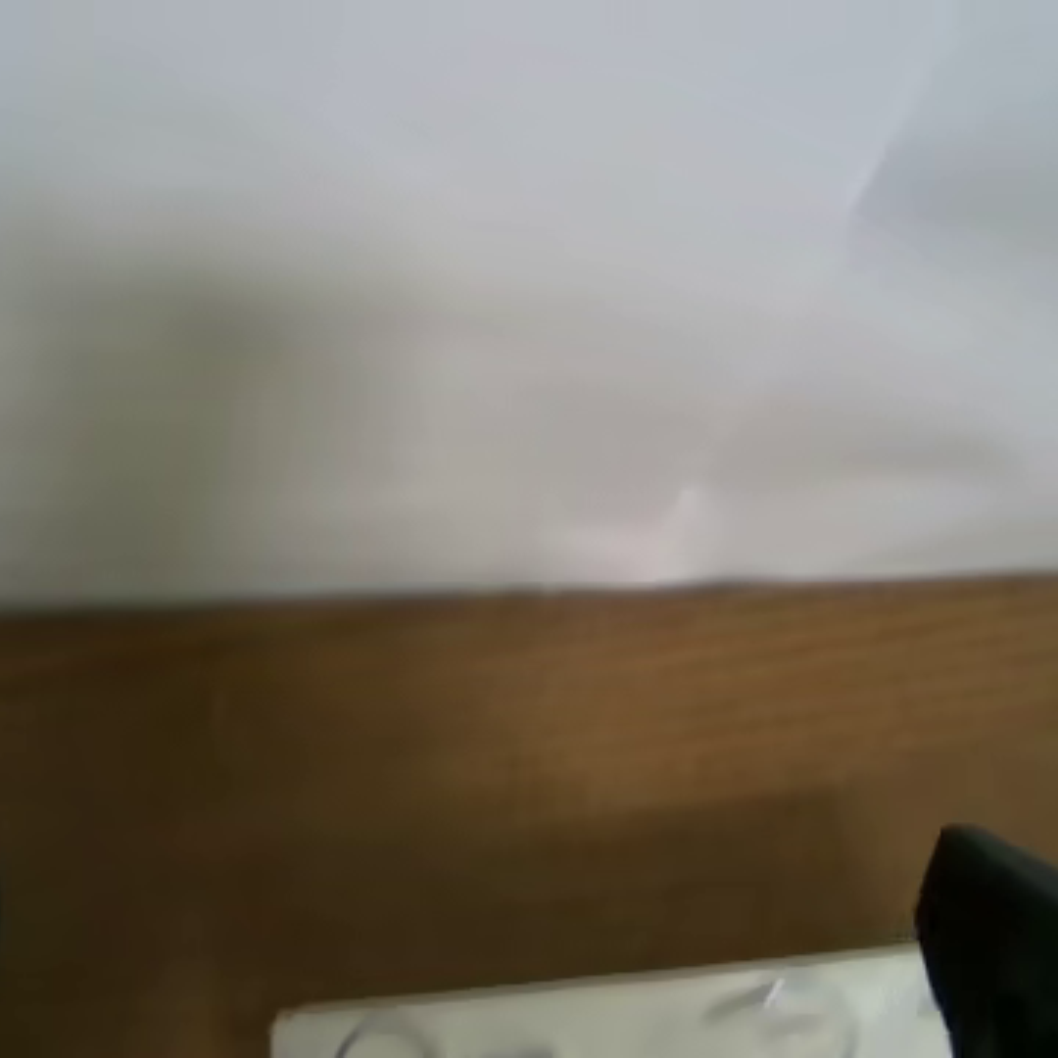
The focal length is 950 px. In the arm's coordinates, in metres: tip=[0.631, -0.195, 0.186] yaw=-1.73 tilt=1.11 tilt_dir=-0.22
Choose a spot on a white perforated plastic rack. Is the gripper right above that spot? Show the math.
White perforated plastic rack: pixel (833, 1003)
Going straight down, the gripper lands: below the image
Error right in the image ≈ 0.088 m
Error up in the image ≈ 0.010 m
Image right, in the arm's axes = (cos(yaw), sin(yaw)) = (cos(-1.73), sin(-1.73)) = (-0.159, -0.987)
Image up, in the arm's axes = (-sin(yaw), cos(yaw)) = (0.987, -0.159)
Move = error right · image right + error up · image up = 0.088 · (-0.159, -0.987) + 0.010 · (0.987, -0.159) = (-0.004, -0.088) m
Target = tip + move = (0.631, -0.195) + (-0.004, -0.088) = (0.627, -0.283) m
Length of the move = √((-0.004)² + (-0.088)²) = 0.088 m
Lined up (within 0.02 m)? 0.088 ≥ 0.02, so no
